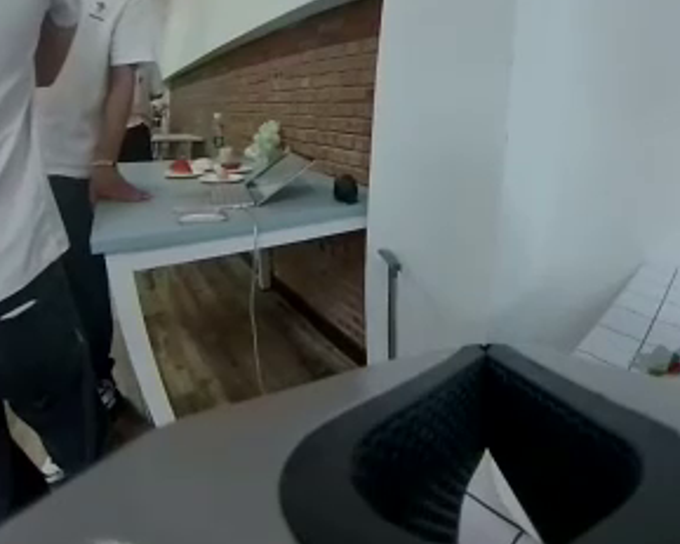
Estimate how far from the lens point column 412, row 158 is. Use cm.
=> approximately 72.6 cm
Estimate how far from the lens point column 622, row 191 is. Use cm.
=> approximately 51.2 cm
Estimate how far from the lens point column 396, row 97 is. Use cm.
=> approximately 72.9 cm
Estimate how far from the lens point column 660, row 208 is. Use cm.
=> approximately 45.9 cm
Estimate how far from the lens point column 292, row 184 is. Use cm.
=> approximately 120.0 cm
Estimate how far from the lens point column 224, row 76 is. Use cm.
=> approximately 234.0 cm
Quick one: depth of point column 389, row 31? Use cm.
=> approximately 70.5 cm
